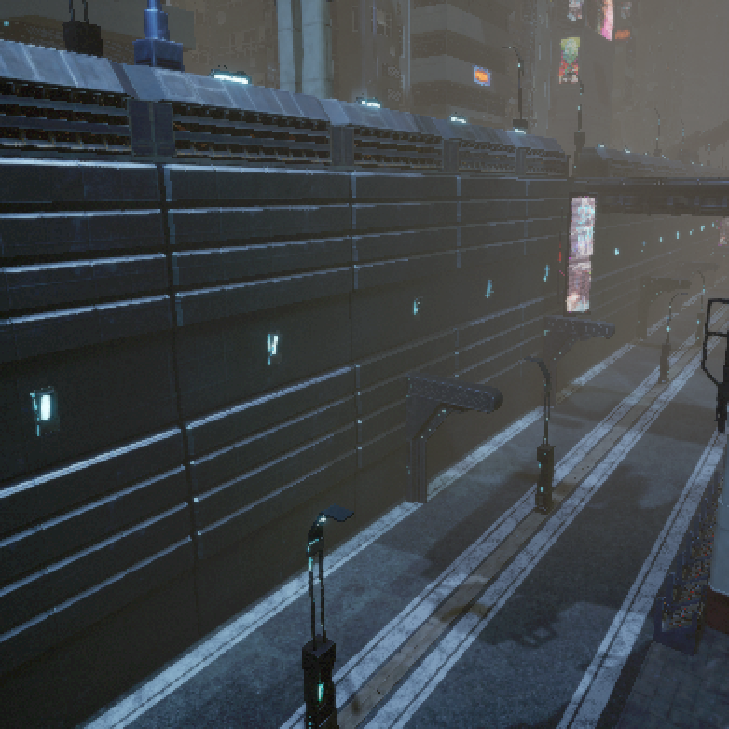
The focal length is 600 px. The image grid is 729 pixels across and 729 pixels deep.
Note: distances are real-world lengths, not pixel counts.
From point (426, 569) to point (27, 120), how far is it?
50.3ft

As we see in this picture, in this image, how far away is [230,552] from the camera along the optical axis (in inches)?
672

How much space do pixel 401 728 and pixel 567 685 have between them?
4.01 meters

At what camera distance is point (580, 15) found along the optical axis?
53937 millimetres

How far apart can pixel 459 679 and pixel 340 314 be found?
10.3 m

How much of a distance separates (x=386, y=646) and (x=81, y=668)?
6842 mm

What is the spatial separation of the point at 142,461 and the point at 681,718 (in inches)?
522

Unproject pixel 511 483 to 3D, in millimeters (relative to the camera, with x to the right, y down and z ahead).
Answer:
(5964, 4684, 23585)

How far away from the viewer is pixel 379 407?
21.0 metres

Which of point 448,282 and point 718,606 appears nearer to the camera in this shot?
point 718,606

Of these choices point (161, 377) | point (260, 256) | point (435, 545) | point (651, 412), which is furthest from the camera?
point (651, 412)

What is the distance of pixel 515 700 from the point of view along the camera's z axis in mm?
14043

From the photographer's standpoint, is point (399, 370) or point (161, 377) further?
point (399, 370)

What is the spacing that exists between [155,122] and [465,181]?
12350 mm

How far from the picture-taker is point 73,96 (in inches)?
480

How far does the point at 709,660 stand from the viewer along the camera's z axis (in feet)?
47.4

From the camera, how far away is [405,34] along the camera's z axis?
121 ft

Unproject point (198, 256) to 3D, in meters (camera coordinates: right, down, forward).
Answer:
(-3.74, -2.57, 14.35)

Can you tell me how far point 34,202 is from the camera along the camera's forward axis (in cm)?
1165

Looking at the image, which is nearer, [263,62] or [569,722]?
[569,722]

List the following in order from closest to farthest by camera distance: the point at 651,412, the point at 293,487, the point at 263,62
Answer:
the point at 293,487 → the point at 651,412 → the point at 263,62

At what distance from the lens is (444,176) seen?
838 inches

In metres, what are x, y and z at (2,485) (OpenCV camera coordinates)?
(-6.67, 2.20, 12.60)
